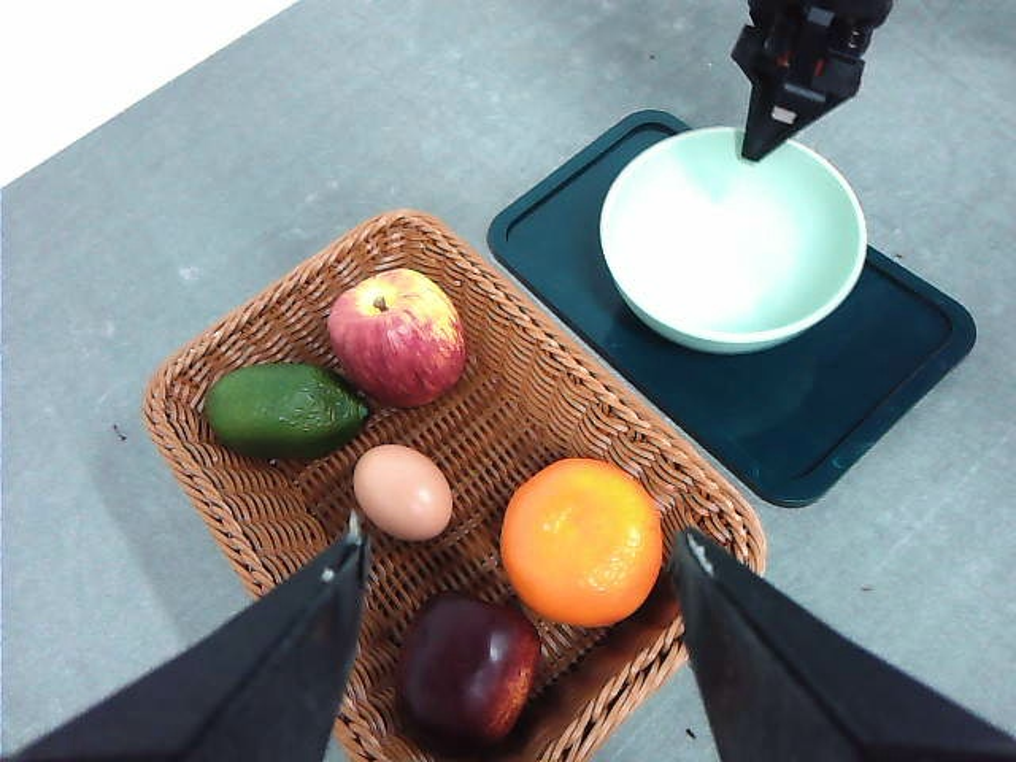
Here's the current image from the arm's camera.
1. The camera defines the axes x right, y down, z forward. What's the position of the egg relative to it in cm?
(-6.3, 5.7, 36.3)
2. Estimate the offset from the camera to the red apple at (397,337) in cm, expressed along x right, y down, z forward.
(-6.8, -2.2, 37.3)
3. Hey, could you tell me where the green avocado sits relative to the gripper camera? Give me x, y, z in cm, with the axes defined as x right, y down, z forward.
(-13.3, 1.5, 38.3)
